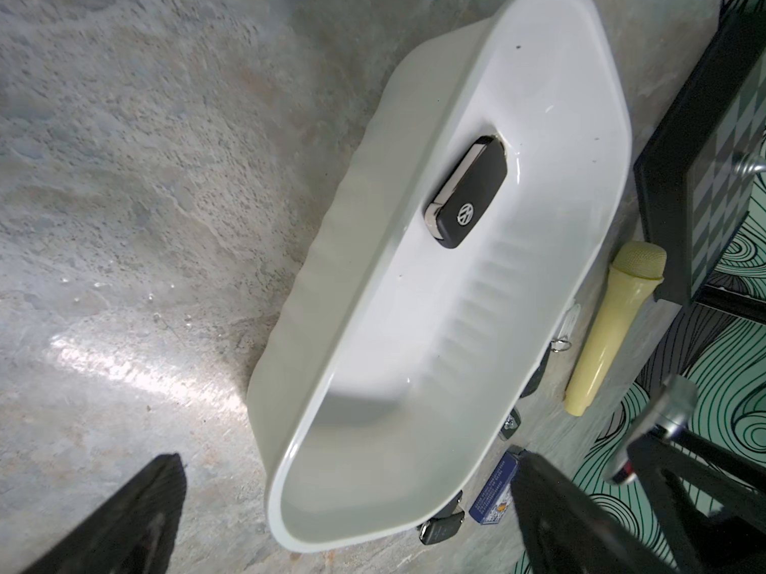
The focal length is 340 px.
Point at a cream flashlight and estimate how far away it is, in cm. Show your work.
Position in the image: (611, 329)
Endpoints: (564, 396), (653, 243)
Size in pixels = sqrt((653 - 564)^2 + (396 - 243)^2) = 177 px
Physical size ≈ 21.8 cm
Depth = focal length * physical size / size in pixels = 340 * 21.8 / 177 = 41.9 cm
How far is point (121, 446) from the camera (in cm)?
15.6
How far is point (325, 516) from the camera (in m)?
0.167
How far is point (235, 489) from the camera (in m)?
0.203
